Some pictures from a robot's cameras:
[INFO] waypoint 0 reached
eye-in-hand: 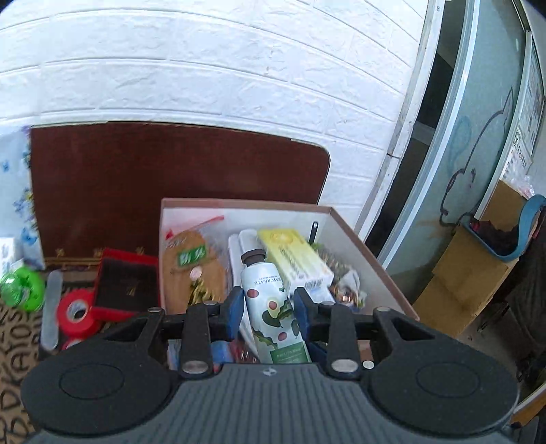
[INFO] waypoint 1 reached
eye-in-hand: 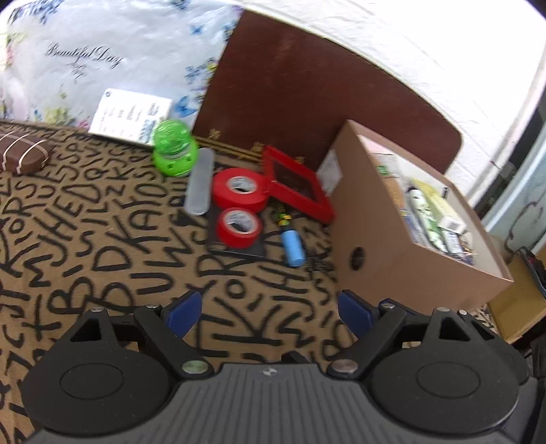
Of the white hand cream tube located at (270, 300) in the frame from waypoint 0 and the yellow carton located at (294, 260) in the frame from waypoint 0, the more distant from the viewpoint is the yellow carton.
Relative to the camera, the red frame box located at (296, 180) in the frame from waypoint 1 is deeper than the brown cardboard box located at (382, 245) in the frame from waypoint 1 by 16.4 centimetres.
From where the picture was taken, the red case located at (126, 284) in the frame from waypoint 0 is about 32.8 centimetres away.
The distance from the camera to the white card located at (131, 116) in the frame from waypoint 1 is 29.9 centimetres.
